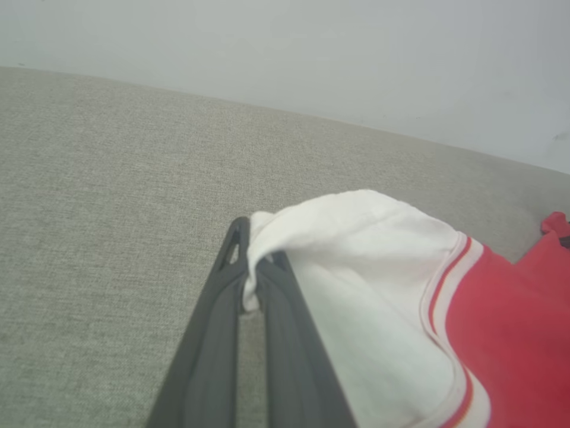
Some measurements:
(1) Range to the spot at pixel <186, 238>? Give it in cm. Round it.
Solution: Somewhere near 18 cm.
(2) Can you estimate how far the spot at pixel <186, 238> is from the spot at pixel <208, 45>? Give it in cm. Round it.
Solution: It comes to 42 cm.
(3) Tell me if the spot at pixel <208, 45> is farther away than the spot at pixel <477, 145>. Return a boolean.
Solution: false
(4) Could you check if the spot at pixel <116, 20> is closer to the camera than 100 cm? Return a boolean.
Solution: true
